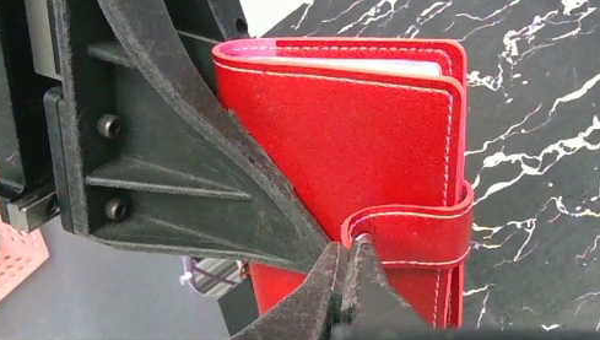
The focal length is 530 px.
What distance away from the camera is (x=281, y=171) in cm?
16.6

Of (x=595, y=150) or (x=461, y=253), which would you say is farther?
(x=595, y=150)

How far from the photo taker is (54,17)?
0.479 feet

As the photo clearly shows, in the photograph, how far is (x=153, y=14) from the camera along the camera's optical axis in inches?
5.92

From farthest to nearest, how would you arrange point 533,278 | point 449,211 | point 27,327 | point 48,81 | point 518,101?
1. point 27,327
2. point 518,101
3. point 533,278
4. point 48,81
5. point 449,211

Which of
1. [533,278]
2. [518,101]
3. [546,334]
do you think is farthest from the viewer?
[518,101]

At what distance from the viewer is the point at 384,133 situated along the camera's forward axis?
0.144m

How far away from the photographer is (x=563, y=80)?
473 millimetres

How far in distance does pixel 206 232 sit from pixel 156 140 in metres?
0.034

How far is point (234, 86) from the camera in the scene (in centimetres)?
15.9

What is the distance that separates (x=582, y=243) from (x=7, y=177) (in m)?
0.396

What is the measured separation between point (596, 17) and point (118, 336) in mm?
611

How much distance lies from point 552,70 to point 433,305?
1.322 ft

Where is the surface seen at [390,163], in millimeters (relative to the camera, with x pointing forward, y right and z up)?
(147, 26, 2)

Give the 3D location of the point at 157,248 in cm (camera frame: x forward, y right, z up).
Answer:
(17.9, -4.5, -2.6)

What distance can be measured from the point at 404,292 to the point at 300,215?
41 mm

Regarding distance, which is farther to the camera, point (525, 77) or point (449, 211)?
point (525, 77)

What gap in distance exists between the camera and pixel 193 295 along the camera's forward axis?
596 millimetres

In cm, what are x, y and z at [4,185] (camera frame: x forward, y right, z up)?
(17.3, -8.8, -0.5)

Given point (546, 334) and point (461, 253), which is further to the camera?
point (461, 253)

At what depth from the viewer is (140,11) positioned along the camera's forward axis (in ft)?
0.481

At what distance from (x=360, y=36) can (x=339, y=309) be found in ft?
1.874

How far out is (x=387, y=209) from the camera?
0.151 metres
